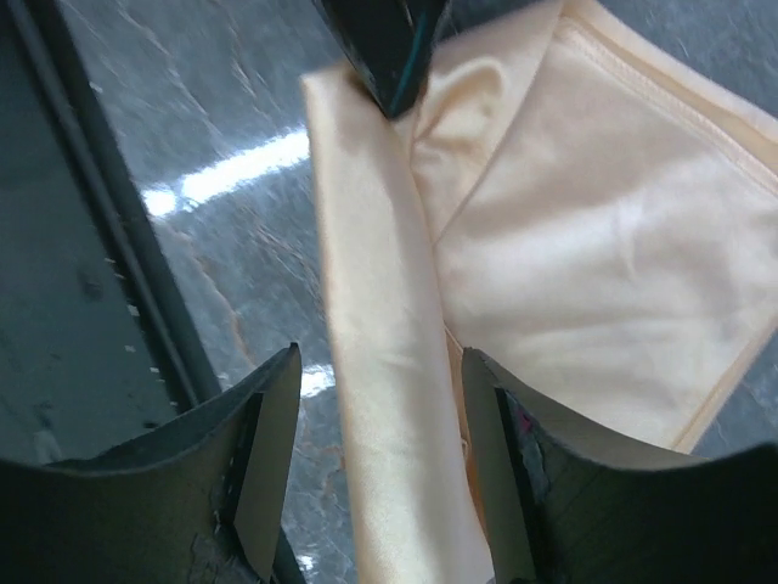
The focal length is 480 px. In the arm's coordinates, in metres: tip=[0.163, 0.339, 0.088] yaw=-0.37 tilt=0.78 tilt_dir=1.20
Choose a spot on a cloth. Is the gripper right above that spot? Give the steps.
Cloth: pixel (565, 215)
Going straight down, the gripper lands at: (382, 332)
Gap right in the picture ≈ 0.084 m
Gap up in the picture ≈ 0.050 m
Picture right, in the arm's axes = (cos(yaw), sin(yaw)) = (cos(-0.37), sin(-0.37)) = (0.932, -0.362)
Picture up, in the arm's axes = (-sin(yaw), cos(yaw)) = (0.362, 0.932)
Move = gap right * picture right + gap up * picture up = 0.084 * (0.932, -0.362) + 0.050 * (0.362, 0.932) = (0.096, 0.016) m
Target = tip + move = (0.163, 0.339) + (0.096, 0.016) = (0.259, 0.355) m
Length of the move = sqrt(0.096^2 + 0.016^2) = 0.097 m
Lined up (within 0.02 m)? 0.097 >= 0.02, so no
